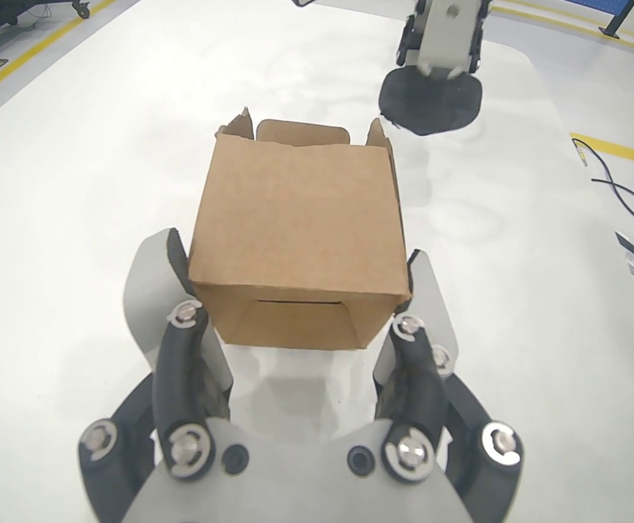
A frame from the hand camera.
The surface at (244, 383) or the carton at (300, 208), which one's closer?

the carton at (300, 208)

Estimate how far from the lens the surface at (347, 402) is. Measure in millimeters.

about 159 mm

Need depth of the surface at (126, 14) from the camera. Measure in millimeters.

about 368 mm

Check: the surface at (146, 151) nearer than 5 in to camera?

no

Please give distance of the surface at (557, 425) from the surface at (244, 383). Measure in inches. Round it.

about 7 in

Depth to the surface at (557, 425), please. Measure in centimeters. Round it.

about 16 cm

